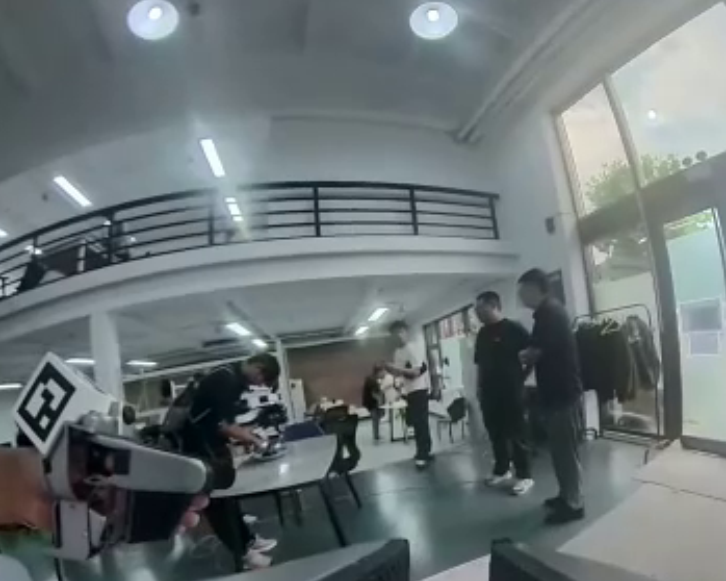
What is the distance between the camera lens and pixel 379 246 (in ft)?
11.642

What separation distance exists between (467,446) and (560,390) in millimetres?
2352

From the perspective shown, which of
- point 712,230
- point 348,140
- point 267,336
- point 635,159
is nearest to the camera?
point 712,230

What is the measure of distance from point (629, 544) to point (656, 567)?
9.72 inches

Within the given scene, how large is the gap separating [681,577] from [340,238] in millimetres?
3821

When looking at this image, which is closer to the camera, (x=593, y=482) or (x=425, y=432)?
(x=593, y=482)

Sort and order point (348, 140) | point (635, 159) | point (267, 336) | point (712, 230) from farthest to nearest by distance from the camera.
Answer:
point (267, 336)
point (348, 140)
point (635, 159)
point (712, 230)

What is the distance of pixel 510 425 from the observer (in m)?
2.103

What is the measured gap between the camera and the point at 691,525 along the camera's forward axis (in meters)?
0.772

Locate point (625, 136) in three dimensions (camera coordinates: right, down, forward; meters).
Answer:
(2.650, -1.918, 2.612)

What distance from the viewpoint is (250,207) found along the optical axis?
380.8 cm

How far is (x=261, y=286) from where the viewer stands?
10.776 feet

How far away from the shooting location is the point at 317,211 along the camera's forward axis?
3.885m

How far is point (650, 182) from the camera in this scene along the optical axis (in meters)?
2.333

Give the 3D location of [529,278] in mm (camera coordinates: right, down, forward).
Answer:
(1096, -129, 1913)

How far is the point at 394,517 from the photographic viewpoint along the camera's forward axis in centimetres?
196.5

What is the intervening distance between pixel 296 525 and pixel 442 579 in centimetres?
207.2

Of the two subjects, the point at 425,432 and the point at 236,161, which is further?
the point at 236,161

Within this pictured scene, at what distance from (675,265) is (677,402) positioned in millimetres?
1387

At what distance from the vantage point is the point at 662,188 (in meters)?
2.183

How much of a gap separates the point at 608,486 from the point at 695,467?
896mm

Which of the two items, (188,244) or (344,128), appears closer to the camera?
(188,244)

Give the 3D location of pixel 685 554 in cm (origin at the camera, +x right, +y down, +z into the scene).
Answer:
(158.1, 127.5, 61.4)
